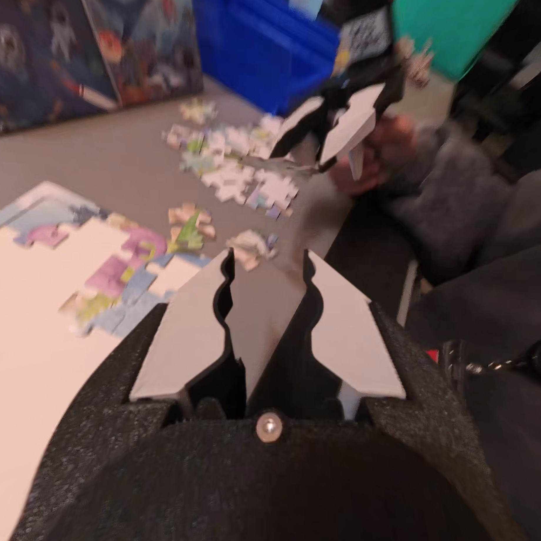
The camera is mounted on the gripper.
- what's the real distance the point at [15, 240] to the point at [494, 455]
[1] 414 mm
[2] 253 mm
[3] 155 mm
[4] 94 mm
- [1]
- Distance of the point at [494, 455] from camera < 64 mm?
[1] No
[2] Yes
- [1]
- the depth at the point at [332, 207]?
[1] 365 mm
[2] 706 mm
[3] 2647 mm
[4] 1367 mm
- [1]
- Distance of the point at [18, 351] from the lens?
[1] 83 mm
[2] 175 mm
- [2]
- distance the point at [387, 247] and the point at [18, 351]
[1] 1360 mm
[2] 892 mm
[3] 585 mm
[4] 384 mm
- [4]
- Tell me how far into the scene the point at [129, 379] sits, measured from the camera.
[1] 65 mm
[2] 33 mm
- [1]
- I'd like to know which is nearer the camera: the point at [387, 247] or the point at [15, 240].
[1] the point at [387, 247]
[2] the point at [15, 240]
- [2]
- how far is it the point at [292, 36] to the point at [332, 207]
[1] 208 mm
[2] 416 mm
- [2]
